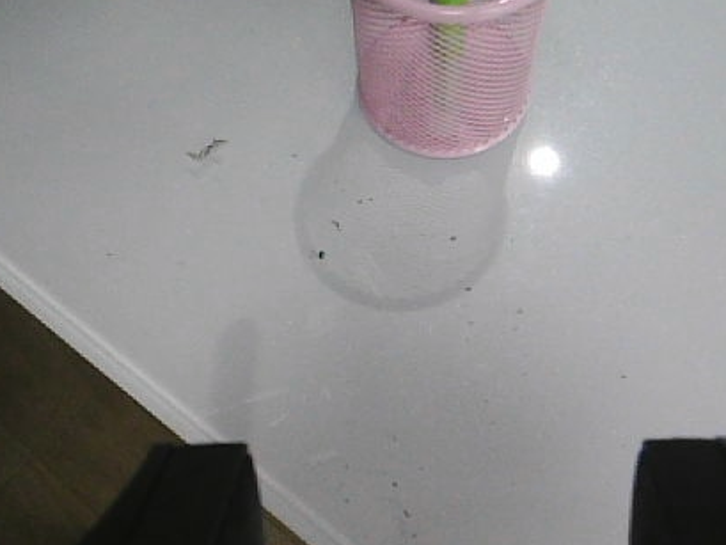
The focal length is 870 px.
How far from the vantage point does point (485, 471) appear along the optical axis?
13.11 inches

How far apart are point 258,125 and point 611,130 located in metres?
0.162

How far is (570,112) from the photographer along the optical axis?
40.0cm

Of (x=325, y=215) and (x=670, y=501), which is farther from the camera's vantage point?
(x=325, y=215)

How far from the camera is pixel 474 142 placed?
386 millimetres

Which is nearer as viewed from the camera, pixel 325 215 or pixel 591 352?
pixel 591 352

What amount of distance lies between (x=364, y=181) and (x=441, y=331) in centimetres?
7.8

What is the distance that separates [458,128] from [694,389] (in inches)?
5.74

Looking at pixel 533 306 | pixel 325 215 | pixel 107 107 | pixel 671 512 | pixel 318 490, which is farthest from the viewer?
pixel 107 107

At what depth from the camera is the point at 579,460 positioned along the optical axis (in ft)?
1.091

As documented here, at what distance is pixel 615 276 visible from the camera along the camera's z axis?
36.5 cm

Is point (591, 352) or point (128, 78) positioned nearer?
point (591, 352)

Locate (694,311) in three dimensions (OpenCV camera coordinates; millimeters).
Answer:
(138, 16, 356)

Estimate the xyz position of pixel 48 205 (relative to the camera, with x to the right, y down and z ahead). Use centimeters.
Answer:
(-13.6, -2.9, 39.3)

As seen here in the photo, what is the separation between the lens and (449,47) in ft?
1.056

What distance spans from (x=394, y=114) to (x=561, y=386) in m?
0.136

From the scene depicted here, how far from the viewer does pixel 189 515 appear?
0.318ft

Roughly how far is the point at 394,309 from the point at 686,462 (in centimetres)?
26.3

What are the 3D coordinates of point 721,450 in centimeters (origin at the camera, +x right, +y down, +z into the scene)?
(4.3, 2.1, 10.3)

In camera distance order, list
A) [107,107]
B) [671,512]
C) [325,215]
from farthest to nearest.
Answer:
1. [107,107]
2. [325,215]
3. [671,512]

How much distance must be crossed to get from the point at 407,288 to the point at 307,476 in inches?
3.43

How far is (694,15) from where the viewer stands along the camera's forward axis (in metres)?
0.421

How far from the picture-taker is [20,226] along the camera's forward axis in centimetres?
38.8
